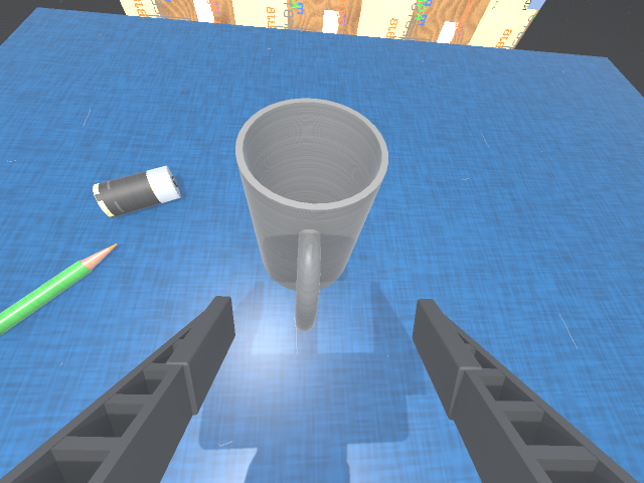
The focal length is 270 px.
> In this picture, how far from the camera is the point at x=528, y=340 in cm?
The distance between the lens and the point at x=528, y=340 is 19.5 cm.
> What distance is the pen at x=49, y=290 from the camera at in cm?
In this image, the depth of the pen at x=49, y=290 is roughly 17.3 cm.
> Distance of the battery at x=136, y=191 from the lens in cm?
The distance from the camera to the battery at x=136, y=191 is 19.7 cm.
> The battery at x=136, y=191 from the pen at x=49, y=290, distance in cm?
The Euclidean distance from the battery at x=136, y=191 to the pen at x=49, y=290 measures 8.1 cm.
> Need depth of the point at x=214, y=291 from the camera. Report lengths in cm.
The camera is separated from the point at x=214, y=291 by 19.1 cm.
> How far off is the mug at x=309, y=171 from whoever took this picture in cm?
From the lens, the mug at x=309, y=171 is about 17.9 cm away.
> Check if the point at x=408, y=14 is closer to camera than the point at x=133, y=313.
no
